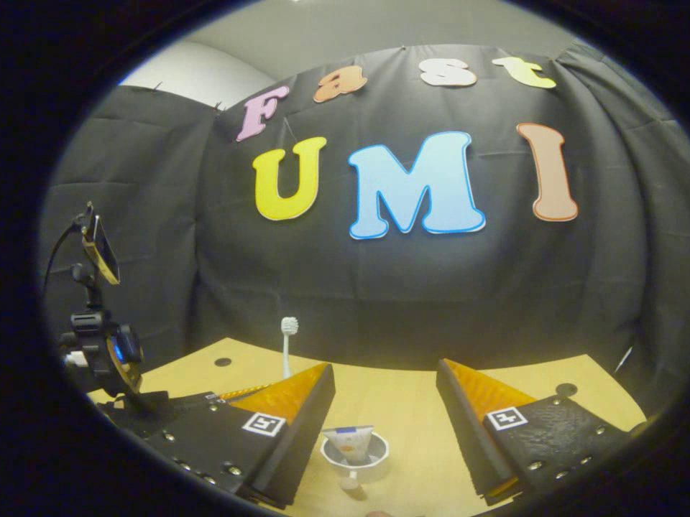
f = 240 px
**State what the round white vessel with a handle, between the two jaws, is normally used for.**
Holding drinks

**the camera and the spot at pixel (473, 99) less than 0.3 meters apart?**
No.

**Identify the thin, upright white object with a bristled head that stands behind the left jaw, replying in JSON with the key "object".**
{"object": "toothbrush"}

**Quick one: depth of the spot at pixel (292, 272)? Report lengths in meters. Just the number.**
0.729

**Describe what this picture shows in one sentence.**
A fisheye view shows a gripper's two open jaws over a light wooden table with a white cup holding a tube, a toothbrush standing behind, and colourful letters spelling "Fast UMI" on a black curtain.

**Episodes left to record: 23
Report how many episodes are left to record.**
23 episodes

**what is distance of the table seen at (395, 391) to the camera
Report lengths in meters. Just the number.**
0.389

